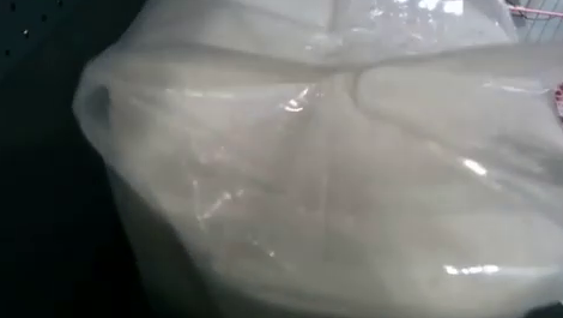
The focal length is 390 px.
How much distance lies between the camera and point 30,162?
10.15 inches

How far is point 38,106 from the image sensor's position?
0.926ft

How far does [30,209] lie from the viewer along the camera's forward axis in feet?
0.79

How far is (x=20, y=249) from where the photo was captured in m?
0.23

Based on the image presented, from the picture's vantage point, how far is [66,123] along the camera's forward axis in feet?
0.92

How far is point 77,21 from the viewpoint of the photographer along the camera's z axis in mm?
339

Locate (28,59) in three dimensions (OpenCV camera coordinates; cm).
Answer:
(-19.8, -7.8, 30.2)

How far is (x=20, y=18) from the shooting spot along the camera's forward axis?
29.4 cm

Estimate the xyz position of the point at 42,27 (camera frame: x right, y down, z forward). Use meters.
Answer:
(-0.194, -0.107, 0.315)

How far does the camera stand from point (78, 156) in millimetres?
268

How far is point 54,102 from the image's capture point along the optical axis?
0.29 metres

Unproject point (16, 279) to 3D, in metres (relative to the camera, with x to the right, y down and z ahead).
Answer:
(-0.153, 0.069, 0.218)
